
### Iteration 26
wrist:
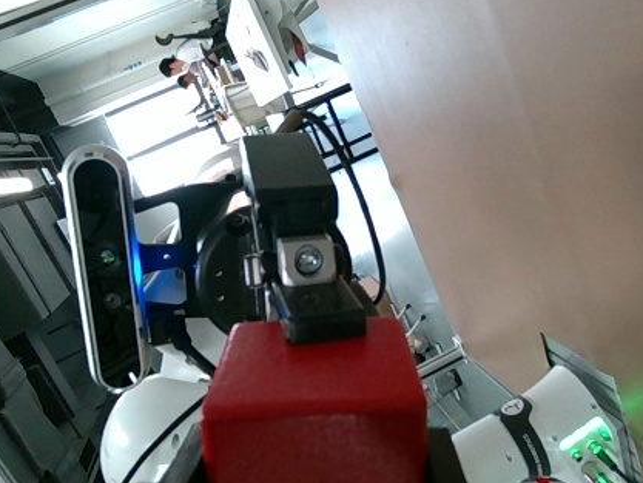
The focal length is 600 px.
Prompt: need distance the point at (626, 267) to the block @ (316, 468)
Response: 624 mm

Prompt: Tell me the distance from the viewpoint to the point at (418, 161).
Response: 1218 mm

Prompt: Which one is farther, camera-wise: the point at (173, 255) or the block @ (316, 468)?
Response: the point at (173, 255)

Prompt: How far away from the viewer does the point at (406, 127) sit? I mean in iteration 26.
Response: 1197 mm

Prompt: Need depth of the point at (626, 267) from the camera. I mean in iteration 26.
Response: 651 mm


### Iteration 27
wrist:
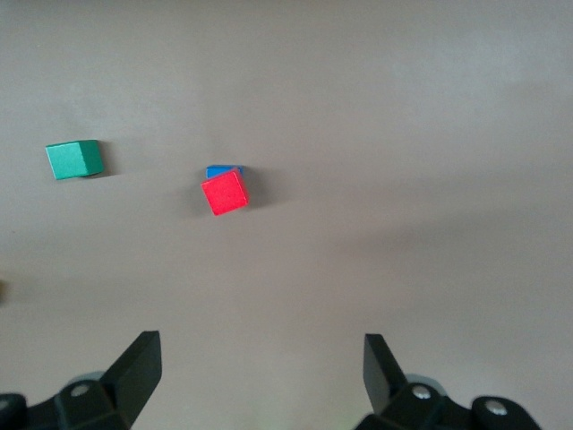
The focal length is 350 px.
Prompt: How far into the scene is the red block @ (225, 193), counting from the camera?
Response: 458 mm

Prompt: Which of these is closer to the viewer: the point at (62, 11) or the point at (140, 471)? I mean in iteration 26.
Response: the point at (140, 471)

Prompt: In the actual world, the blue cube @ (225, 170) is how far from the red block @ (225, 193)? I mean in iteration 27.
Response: 58 mm

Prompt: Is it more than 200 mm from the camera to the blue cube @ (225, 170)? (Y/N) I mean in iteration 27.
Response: Y

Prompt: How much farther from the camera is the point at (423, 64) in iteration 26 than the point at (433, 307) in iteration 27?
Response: 352 mm

